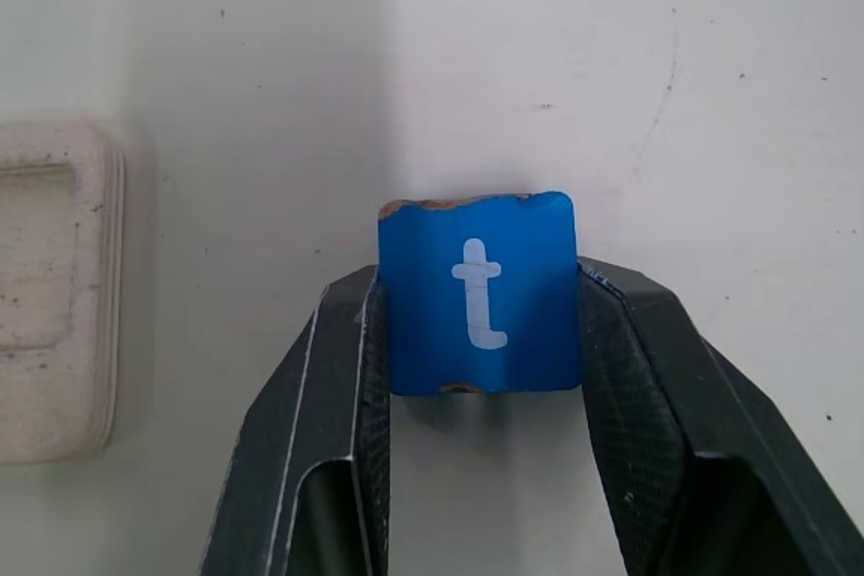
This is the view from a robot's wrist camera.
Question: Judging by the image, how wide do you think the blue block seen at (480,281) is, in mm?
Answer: ~30 mm

